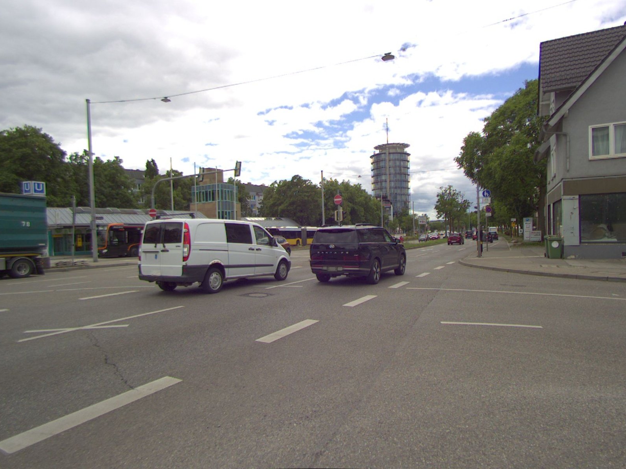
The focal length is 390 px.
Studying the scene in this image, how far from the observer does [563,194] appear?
1783cm

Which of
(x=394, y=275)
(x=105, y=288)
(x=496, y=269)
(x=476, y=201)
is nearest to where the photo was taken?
(x=105, y=288)

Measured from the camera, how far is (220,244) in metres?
10.2

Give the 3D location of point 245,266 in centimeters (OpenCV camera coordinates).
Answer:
(-197, 88, 1118)

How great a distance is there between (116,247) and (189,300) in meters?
2.40

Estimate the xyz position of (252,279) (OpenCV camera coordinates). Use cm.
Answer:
(-191, 137, 1216)

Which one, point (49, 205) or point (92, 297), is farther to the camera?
point (49, 205)

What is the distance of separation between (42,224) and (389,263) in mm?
16487

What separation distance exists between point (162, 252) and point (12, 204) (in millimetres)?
13446

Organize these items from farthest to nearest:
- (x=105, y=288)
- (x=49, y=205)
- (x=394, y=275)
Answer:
1. (x=49, y=205)
2. (x=394, y=275)
3. (x=105, y=288)

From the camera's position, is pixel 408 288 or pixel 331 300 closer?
pixel 331 300

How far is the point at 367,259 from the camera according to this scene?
11187mm

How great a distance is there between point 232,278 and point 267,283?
1.94m

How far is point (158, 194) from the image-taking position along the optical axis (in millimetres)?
71348

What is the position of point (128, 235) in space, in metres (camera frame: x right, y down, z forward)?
(-4.21, 0.02, 8.87)

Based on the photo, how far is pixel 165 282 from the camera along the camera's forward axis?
9.01m

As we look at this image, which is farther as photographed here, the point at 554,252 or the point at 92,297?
the point at 554,252

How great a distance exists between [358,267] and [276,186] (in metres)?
68.9

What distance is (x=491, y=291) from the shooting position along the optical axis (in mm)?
9081

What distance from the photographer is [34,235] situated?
18.2 metres

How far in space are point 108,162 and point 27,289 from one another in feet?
197

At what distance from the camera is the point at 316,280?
11.6 m

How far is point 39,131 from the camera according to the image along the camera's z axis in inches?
2039
